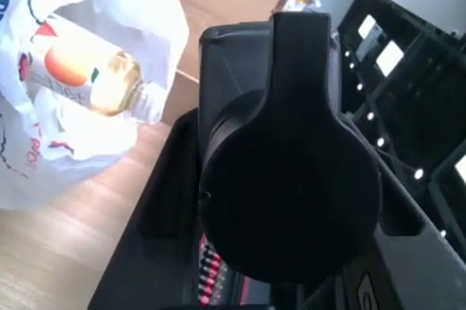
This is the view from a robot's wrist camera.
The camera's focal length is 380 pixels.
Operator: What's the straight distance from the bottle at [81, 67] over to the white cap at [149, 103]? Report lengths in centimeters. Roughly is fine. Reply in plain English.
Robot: The white cap at [149, 103] lies at a distance from the bottle at [81, 67] of about 7 cm.
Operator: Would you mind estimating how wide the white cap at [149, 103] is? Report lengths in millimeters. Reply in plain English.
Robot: The real-world width of the white cap at [149, 103] is close to 27 mm.
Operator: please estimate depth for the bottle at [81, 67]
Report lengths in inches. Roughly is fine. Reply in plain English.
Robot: The depth of the bottle at [81, 67] is 13 in.
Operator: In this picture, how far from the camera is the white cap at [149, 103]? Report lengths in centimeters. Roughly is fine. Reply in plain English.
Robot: In camera coordinates, the white cap at [149, 103] has a depth of 36 cm.
